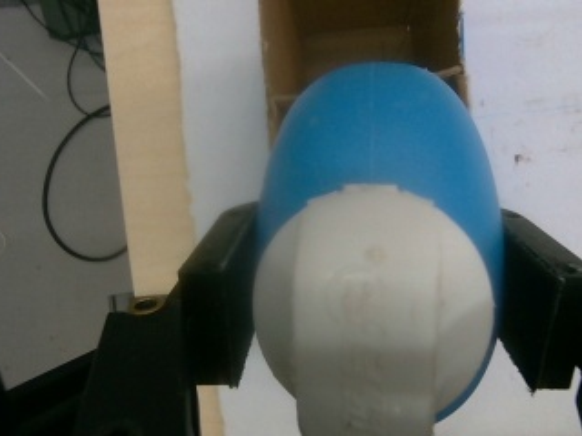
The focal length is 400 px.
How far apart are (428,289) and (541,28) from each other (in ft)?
1.200

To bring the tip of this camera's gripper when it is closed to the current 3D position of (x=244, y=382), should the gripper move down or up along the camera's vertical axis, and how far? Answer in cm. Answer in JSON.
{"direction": "down", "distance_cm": 14.8}

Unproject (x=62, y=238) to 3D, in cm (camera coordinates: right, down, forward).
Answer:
(-61.0, 5.6, 111.6)

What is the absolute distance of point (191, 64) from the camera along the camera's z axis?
376 mm

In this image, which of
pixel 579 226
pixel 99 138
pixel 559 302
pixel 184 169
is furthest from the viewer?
pixel 99 138

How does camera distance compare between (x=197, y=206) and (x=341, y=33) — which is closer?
(x=341, y=33)

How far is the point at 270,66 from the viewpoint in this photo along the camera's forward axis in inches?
7.87

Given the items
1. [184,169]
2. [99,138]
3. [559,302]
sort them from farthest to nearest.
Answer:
[99,138] → [184,169] → [559,302]

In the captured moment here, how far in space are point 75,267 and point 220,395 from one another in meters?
0.898

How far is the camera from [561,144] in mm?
316

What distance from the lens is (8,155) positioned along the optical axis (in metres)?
1.125

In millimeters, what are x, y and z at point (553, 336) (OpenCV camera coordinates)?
(49, 22, 69)

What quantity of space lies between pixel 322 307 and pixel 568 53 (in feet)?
1.231

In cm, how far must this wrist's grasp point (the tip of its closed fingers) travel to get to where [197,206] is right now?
29.4

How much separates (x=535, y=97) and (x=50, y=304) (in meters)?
1.238

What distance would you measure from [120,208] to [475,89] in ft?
3.192

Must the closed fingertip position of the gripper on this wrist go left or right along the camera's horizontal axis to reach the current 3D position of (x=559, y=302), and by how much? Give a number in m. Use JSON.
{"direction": "right", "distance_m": 0.028}

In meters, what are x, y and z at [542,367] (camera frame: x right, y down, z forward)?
(0.049, 0.029, 0.072)

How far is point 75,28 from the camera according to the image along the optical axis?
3.495 ft

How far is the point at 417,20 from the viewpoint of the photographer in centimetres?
29.5

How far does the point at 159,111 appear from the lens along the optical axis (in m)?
0.392

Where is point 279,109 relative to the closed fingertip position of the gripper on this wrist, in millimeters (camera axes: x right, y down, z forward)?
(-27, -61, 90)

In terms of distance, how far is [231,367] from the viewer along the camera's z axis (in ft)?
0.259

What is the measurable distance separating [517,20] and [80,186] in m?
1.084

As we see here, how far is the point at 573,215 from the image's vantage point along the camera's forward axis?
1.040ft

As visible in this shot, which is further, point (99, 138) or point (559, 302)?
point (99, 138)

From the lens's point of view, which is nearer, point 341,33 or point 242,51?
point 341,33
